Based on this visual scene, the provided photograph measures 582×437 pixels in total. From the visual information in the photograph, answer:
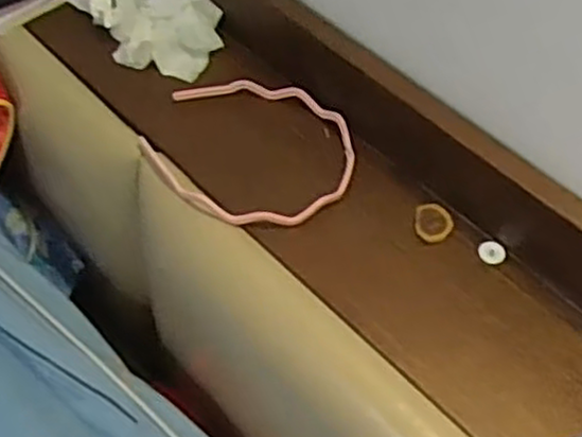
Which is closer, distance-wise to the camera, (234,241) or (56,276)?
(234,241)

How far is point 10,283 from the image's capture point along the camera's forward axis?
0.626 meters

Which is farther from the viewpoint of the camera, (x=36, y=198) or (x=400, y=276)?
(x=36, y=198)

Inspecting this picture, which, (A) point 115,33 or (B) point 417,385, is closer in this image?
(B) point 417,385

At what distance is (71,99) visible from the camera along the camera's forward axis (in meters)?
0.597

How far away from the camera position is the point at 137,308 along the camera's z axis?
0.693 m

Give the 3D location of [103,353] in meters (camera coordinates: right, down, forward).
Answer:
(-0.147, 0.106, 0.628)

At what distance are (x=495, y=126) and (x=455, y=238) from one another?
7.8 cm

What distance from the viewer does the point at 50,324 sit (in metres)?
0.619

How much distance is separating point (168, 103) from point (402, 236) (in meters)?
0.199

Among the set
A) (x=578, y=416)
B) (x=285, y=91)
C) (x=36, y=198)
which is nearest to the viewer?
(x=578, y=416)

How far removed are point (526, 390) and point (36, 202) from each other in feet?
1.513

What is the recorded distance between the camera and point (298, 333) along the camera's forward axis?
50.3cm

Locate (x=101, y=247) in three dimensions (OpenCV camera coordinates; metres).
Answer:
(-0.162, 0.025, 0.681)

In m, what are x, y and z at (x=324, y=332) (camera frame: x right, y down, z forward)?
(0.021, 0.070, 0.488)

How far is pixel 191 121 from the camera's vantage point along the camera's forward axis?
1.877 feet

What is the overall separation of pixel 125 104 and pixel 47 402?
0.226 m

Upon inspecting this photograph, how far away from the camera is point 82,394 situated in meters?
0.595

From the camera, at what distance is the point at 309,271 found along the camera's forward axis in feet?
1.643

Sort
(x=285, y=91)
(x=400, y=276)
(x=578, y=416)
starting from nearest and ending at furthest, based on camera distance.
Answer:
1. (x=578, y=416)
2. (x=400, y=276)
3. (x=285, y=91)

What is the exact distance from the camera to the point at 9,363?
60.0 cm

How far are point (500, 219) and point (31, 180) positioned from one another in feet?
1.348

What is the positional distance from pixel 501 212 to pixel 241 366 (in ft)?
0.689
